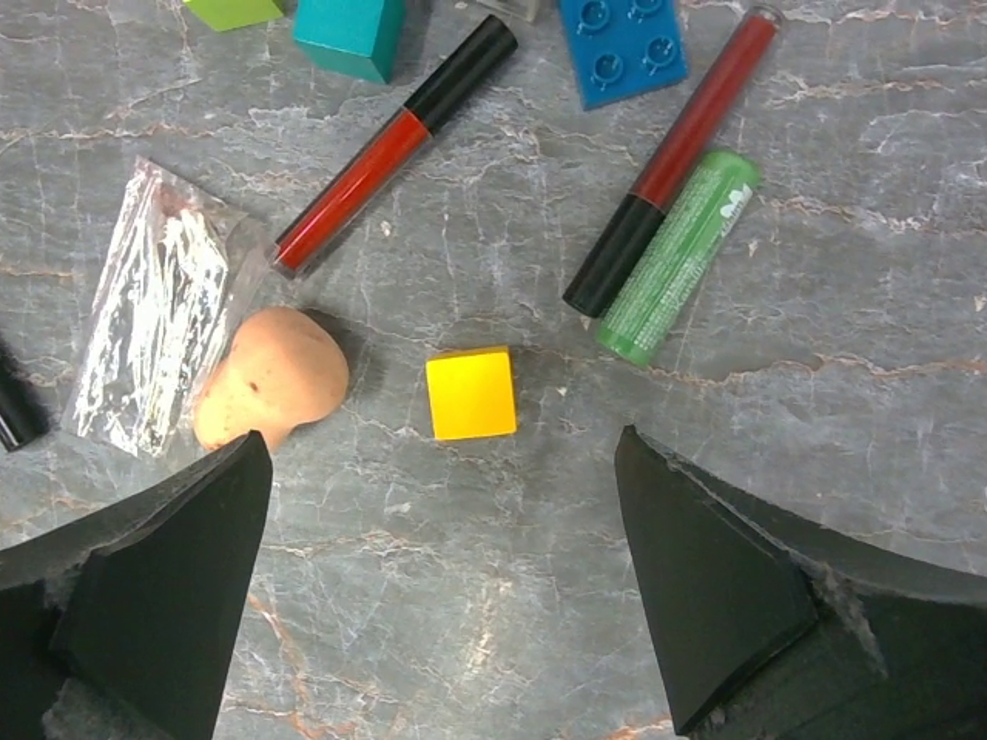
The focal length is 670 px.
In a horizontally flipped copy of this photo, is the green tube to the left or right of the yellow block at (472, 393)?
left
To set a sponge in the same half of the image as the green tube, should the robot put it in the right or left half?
right
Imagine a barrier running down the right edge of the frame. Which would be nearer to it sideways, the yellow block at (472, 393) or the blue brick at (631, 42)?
the blue brick
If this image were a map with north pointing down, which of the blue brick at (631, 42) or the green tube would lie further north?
the green tube
